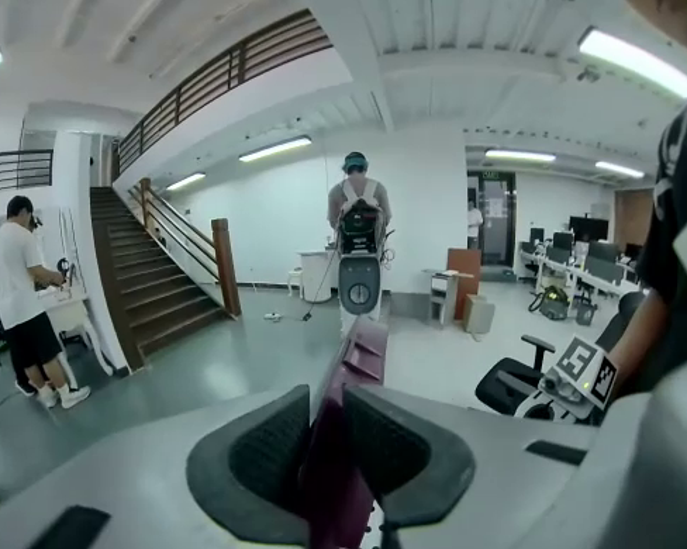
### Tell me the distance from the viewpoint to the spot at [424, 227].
Its depth is about 2.824 meters.

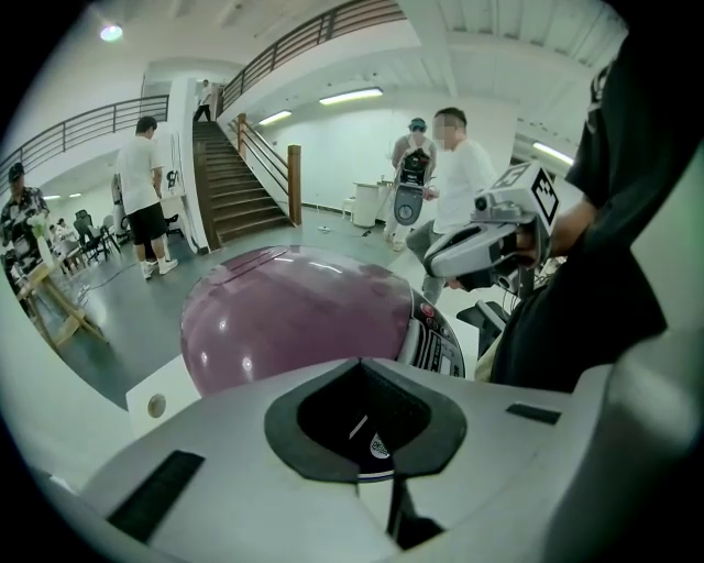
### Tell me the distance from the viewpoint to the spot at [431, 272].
Its depth is about 0.167 meters.

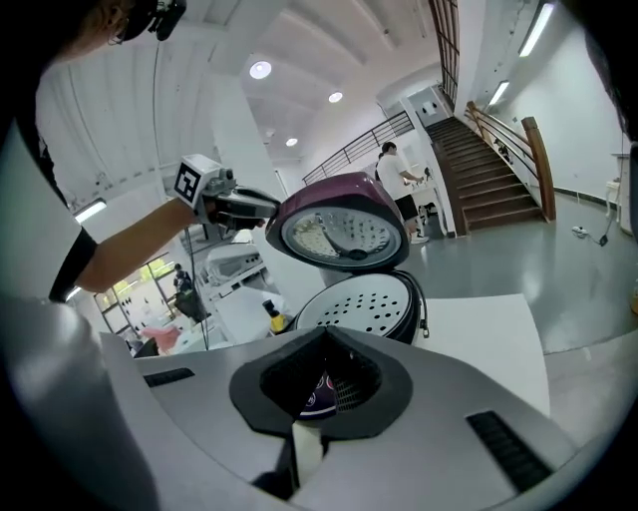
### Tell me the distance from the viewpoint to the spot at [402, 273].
Its depth is about 0.329 meters.

